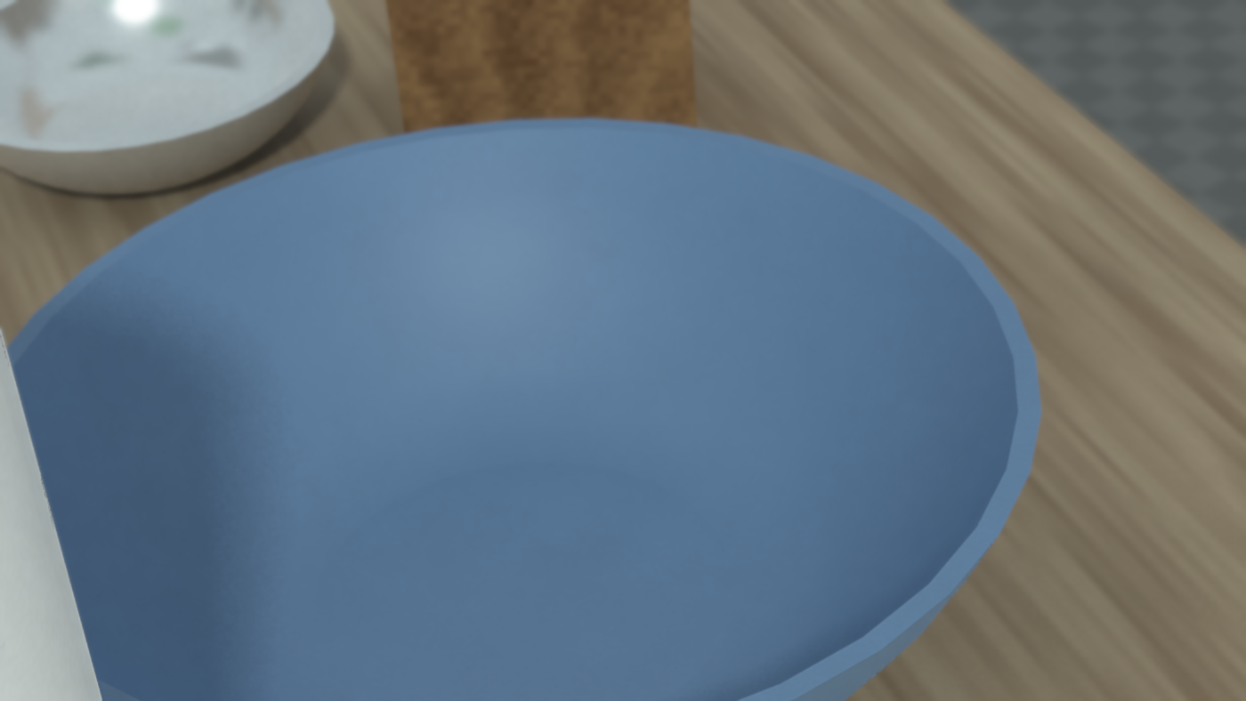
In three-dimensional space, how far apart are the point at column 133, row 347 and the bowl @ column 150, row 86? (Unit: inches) I'd say 5.4 inches.
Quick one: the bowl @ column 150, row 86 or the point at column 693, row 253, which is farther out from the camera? the bowl @ column 150, row 86
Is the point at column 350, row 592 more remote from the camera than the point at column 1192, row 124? No
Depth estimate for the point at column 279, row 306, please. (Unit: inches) It's about 14.6 inches away.
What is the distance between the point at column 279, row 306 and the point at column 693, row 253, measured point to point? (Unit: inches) About 2.6 inches, straight-line.
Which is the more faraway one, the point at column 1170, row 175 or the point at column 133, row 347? The point at column 1170, row 175 is further.
